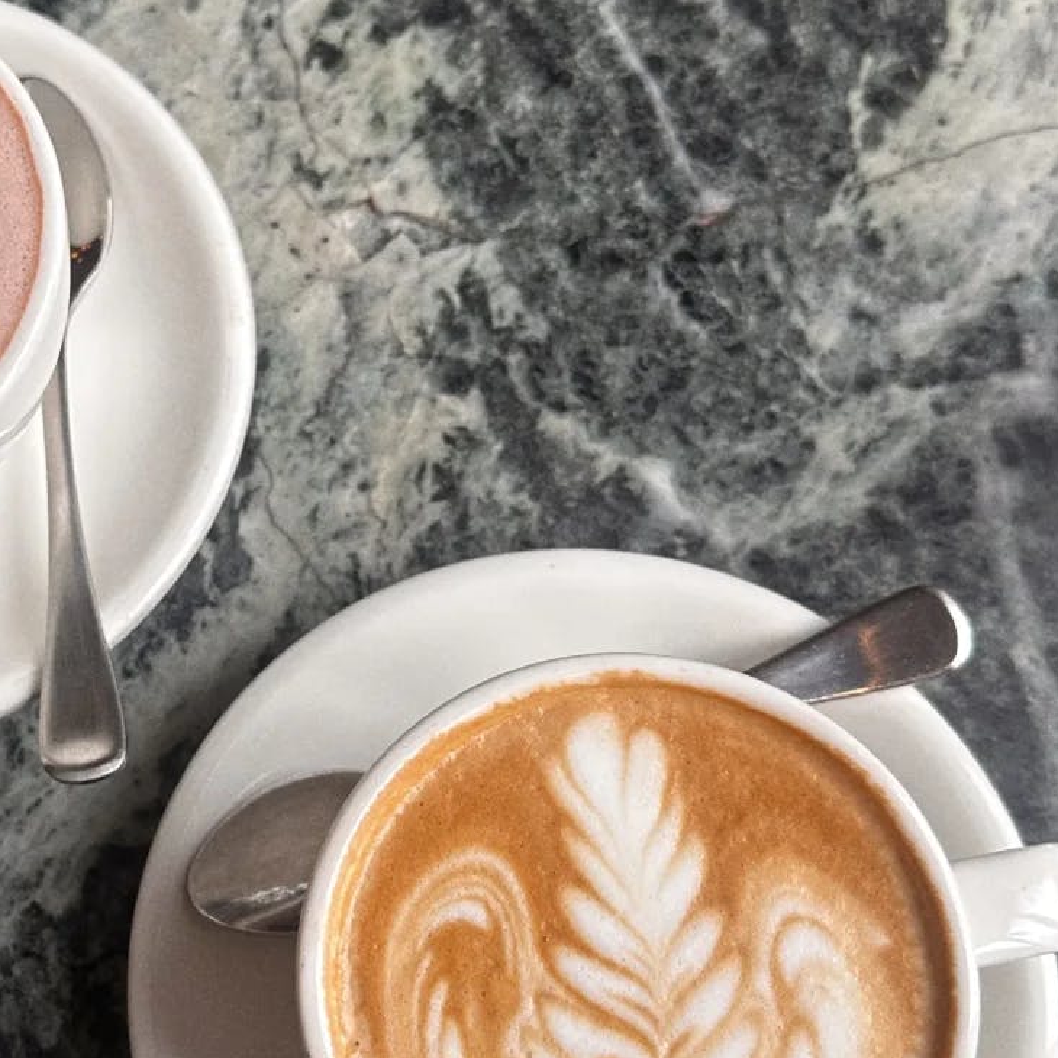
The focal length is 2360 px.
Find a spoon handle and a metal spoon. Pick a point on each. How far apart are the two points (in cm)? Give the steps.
Spoon handle: pixel (74, 628), depth ~ 42.2 cm
Metal spoon: pixel (303, 810), depth ~ 42.7 cm
Gap in the image plane ~ 5.3 cm
Depth gap = 42.7 - 42.2 = 0.5 cm
Distance = sqrt(gap in the image plane**2 + depth gap**2) = sqrt(5.3**2 + 0.5**2) = 5.3 cm
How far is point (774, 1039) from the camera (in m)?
0.40
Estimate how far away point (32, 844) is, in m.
0.47
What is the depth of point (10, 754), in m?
0.48
